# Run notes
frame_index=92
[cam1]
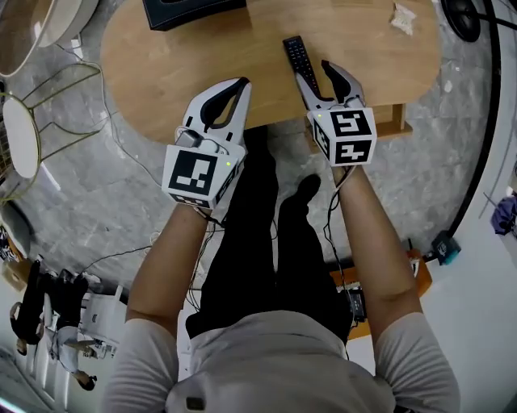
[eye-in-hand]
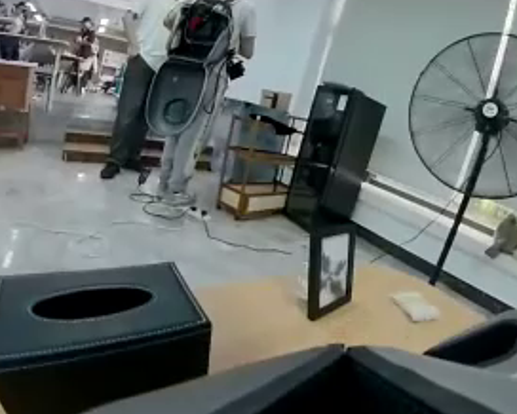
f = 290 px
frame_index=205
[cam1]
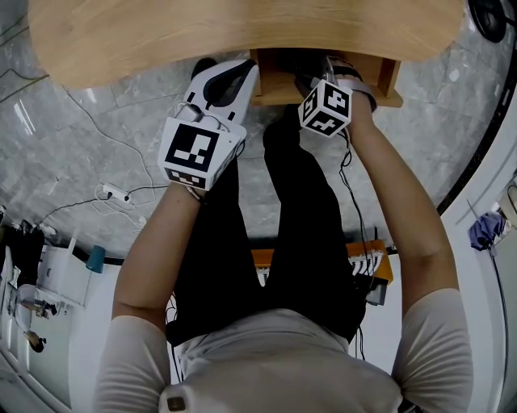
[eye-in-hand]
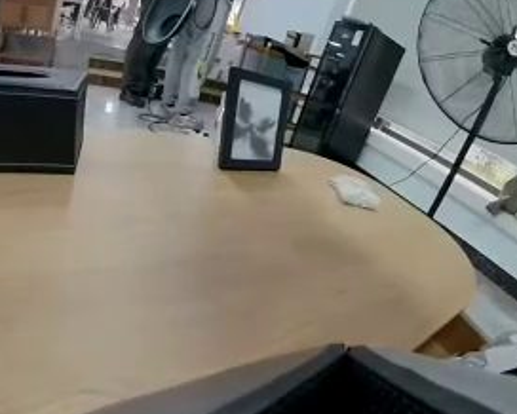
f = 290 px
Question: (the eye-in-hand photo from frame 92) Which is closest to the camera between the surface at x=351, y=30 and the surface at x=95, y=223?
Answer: the surface at x=95, y=223

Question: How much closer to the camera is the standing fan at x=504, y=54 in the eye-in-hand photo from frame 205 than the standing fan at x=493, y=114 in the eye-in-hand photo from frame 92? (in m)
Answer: 0.16 m

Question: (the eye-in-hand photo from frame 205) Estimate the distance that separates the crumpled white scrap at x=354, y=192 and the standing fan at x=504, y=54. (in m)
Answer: 1.05 m

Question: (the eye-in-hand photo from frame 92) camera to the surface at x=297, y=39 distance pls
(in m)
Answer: 2.85 m

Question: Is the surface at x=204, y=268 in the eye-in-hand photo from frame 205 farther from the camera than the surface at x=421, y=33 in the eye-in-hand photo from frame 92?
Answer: nope

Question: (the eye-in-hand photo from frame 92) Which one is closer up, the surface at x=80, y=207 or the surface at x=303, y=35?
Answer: the surface at x=80, y=207

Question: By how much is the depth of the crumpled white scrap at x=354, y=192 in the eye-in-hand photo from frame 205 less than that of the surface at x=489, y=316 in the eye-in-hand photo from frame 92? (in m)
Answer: 0.82 m

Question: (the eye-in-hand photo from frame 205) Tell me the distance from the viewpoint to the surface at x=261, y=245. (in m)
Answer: 0.31 m

